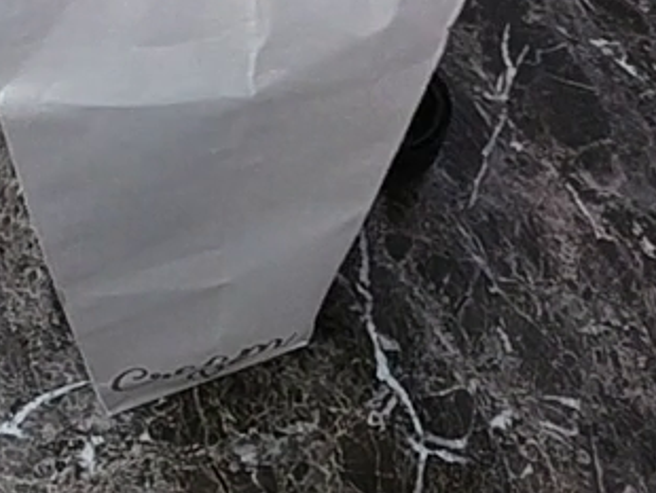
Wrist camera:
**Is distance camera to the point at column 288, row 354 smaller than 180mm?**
no

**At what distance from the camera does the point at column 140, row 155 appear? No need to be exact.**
17cm

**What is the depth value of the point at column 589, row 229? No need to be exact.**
44cm

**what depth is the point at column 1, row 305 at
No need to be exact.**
36cm

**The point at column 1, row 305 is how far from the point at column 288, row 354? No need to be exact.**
16cm

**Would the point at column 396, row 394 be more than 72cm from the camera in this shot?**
no

